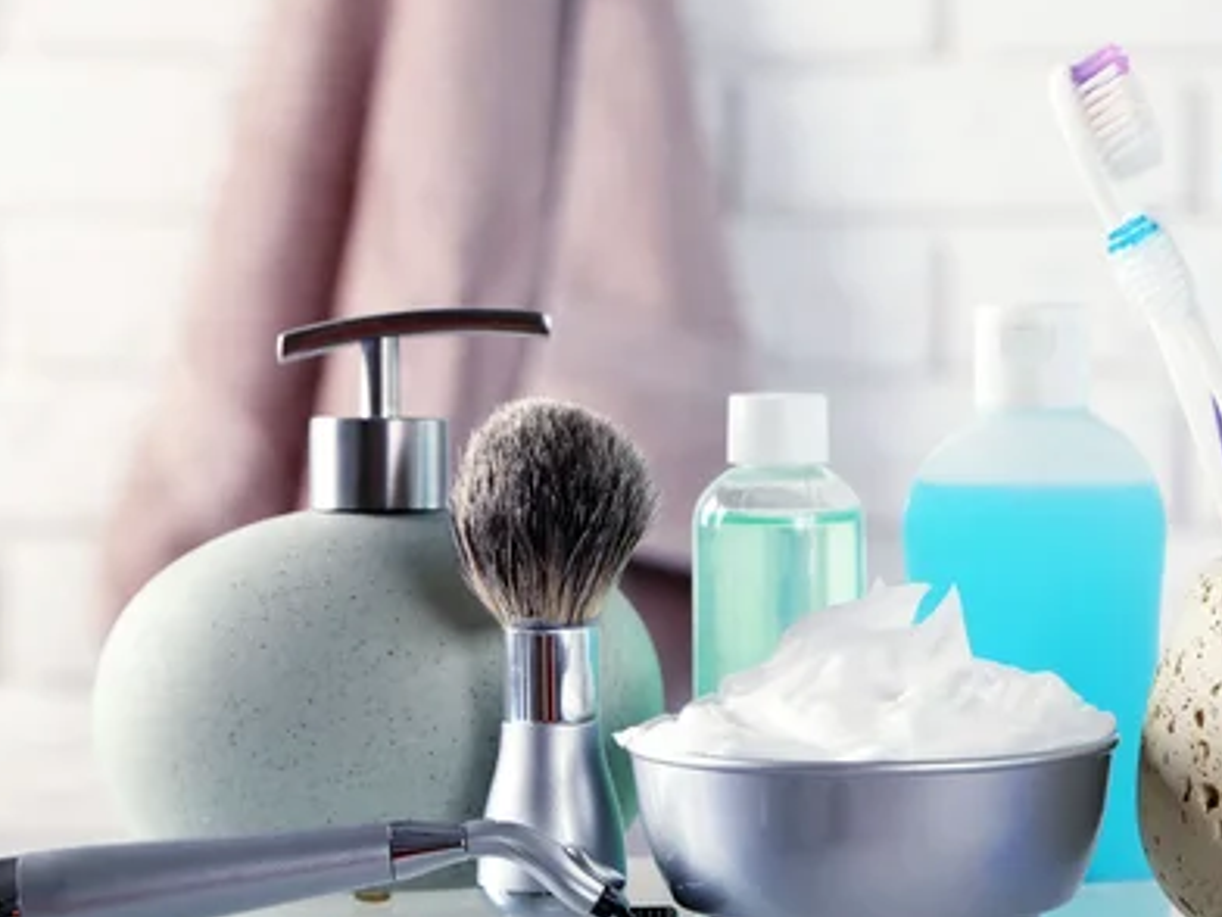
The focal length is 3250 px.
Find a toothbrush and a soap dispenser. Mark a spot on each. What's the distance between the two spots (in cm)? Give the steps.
Toothbrush: at (1192, 341), depth ≈ 69.1 cm
Soap dispenser: at (331, 640), depth ≈ 70.2 cm
Offset in the image plane ≈ 19.5 cm
Depth offset = 70.2 - 69.1 = 1.1 cm
Straight-line distance = √(offset in the image plane² + depth offset²) = √(19.5² + 1.1²) = 19.5 cm
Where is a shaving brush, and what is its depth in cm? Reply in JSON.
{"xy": [550, 606], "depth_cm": 69.4}
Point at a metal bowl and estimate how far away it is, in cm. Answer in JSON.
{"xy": [874, 849], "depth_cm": 64.2}
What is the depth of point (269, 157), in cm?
90.0
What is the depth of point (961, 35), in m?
0.948
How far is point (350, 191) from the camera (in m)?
0.905
